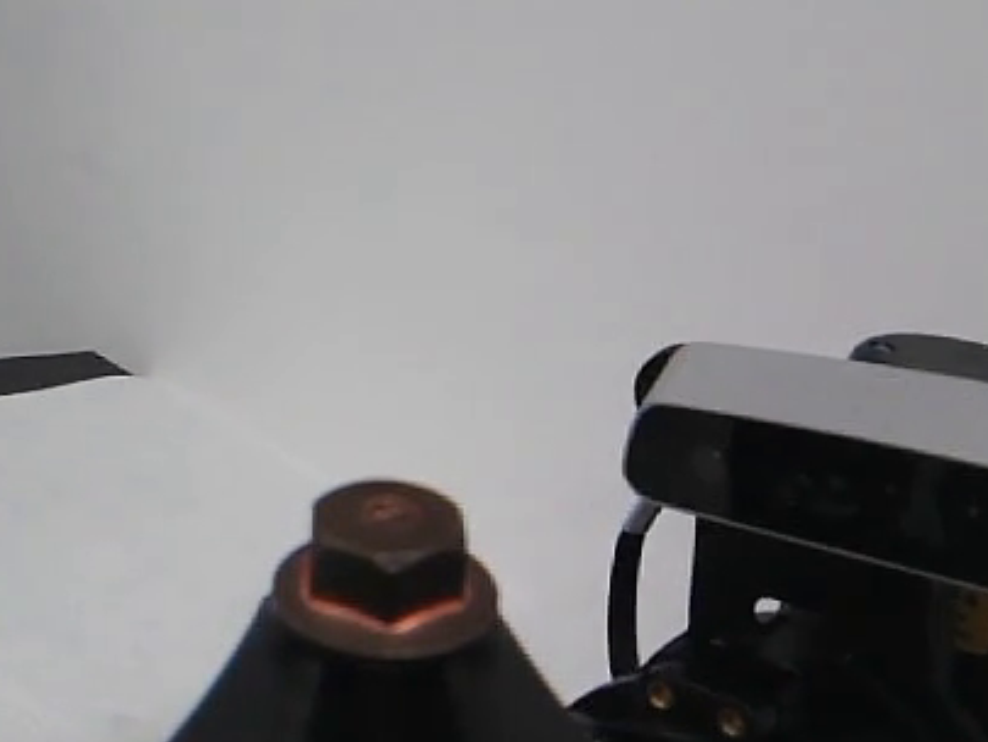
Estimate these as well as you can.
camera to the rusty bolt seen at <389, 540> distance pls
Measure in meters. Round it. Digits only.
0.11
